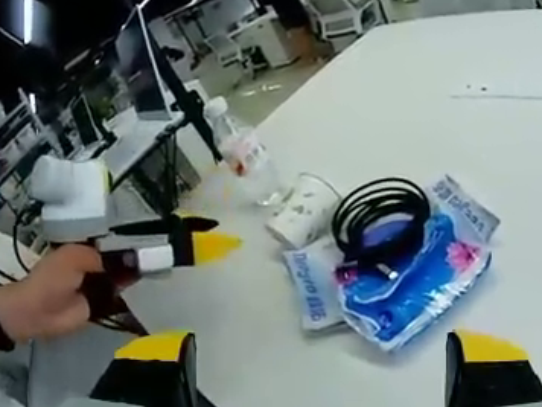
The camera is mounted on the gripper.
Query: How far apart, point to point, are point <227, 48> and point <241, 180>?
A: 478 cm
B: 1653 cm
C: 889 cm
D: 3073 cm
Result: A: 478 cm
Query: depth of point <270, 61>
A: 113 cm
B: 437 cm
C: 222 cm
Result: B: 437 cm
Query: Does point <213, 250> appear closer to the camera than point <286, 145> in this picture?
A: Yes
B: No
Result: A: Yes
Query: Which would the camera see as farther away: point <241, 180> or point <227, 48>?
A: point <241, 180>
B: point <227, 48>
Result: B: point <227, 48>
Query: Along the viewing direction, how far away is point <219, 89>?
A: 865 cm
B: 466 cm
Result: B: 466 cm
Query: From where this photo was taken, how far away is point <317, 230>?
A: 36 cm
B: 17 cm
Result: A: 36 cm
